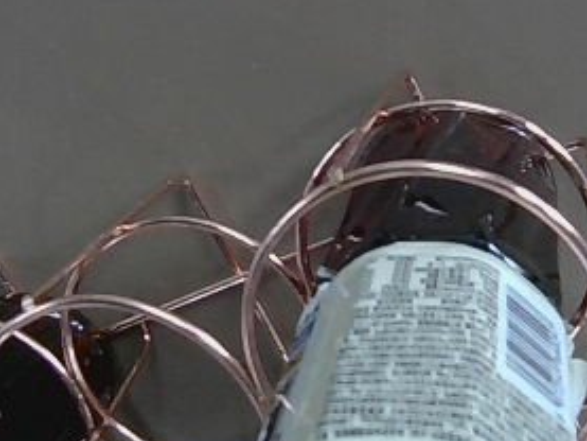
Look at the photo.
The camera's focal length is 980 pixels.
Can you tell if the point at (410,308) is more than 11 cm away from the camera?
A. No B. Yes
B. Yes
